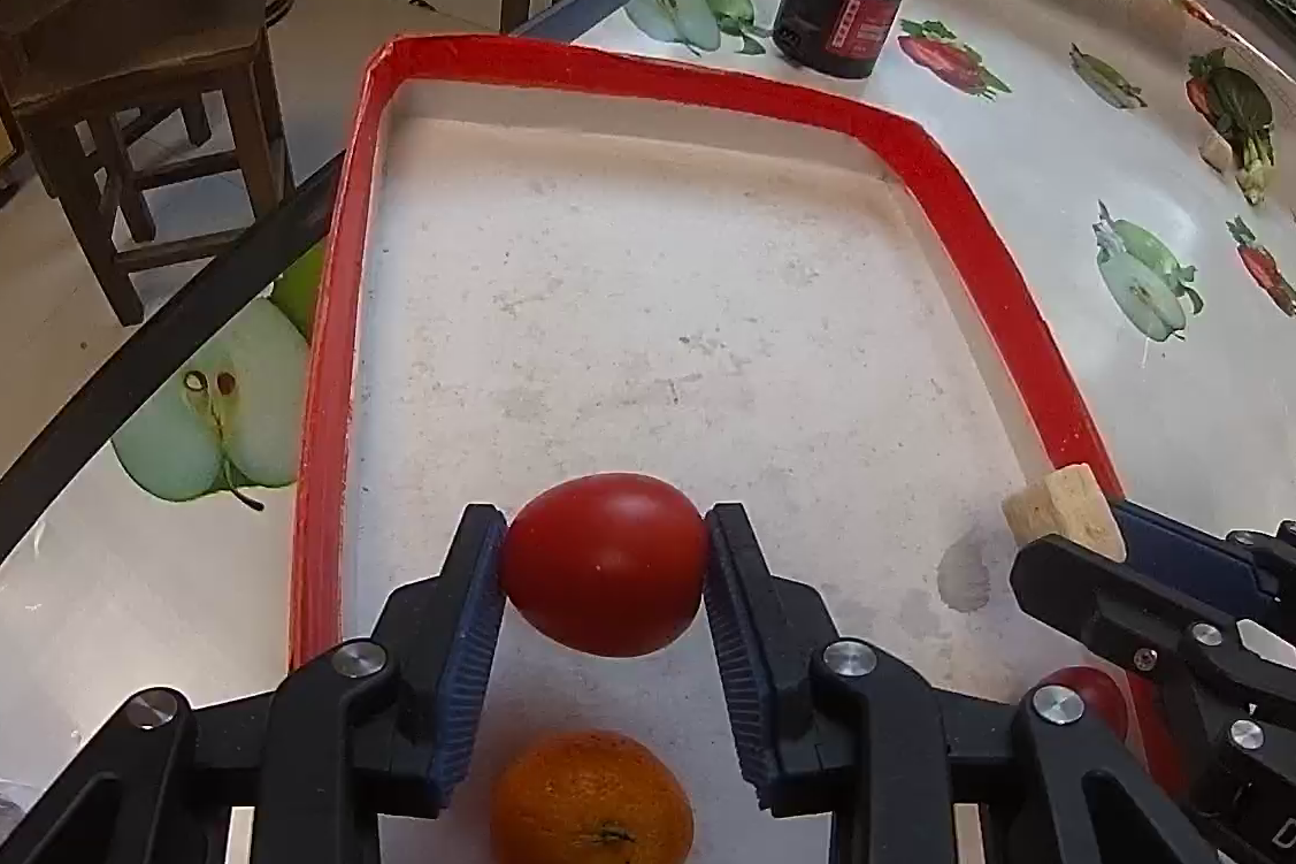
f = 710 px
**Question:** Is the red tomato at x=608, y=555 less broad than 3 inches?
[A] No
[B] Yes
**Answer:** B

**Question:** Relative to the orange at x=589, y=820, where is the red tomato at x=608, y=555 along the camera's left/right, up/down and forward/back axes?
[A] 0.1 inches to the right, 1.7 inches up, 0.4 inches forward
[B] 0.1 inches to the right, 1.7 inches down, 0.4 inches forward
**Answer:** A

